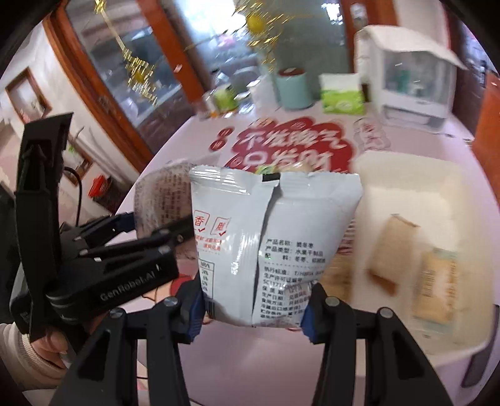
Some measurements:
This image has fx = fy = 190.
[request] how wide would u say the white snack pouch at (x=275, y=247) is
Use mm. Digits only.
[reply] 68
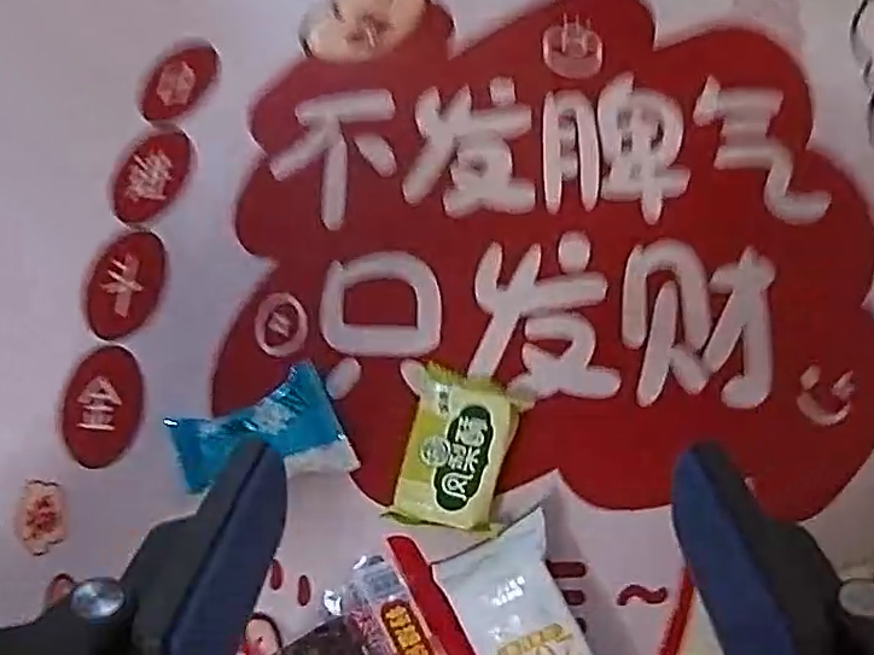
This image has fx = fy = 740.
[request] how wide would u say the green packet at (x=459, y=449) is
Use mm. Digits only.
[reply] 40
